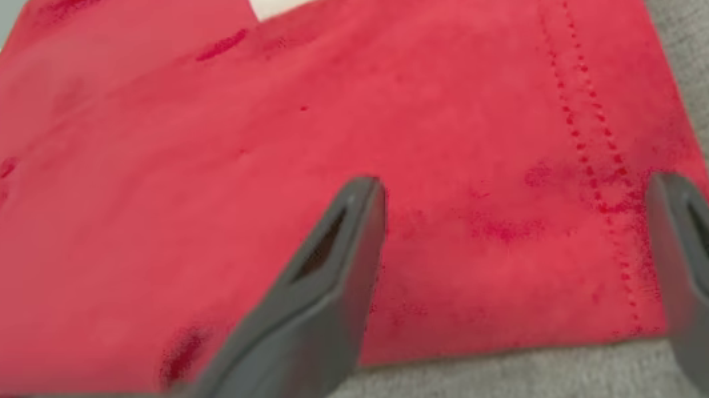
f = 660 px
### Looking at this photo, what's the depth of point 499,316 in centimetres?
10.4 centimetres

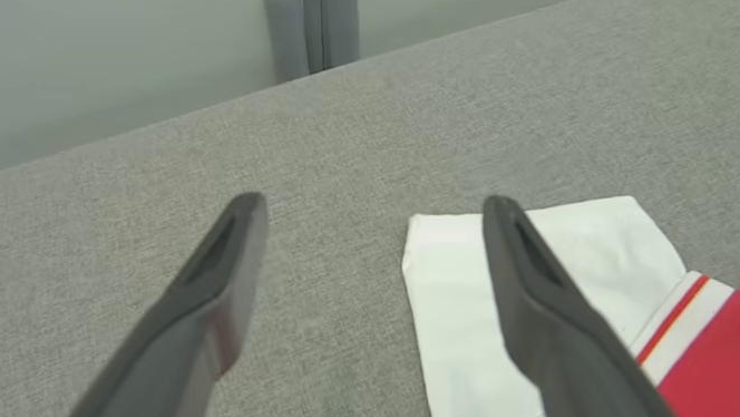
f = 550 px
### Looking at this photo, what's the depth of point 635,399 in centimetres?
6.7 centimetres

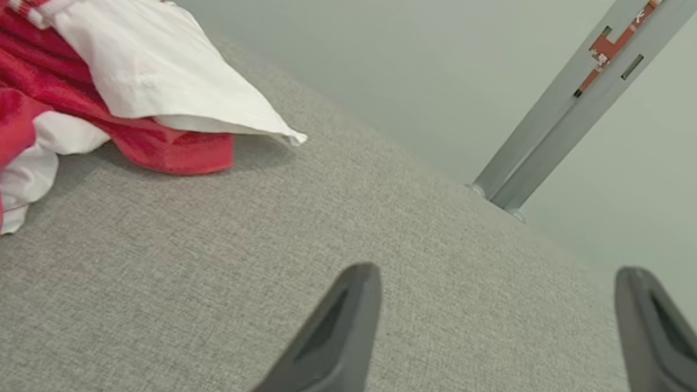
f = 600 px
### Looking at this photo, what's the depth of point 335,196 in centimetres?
36.0 centimetres

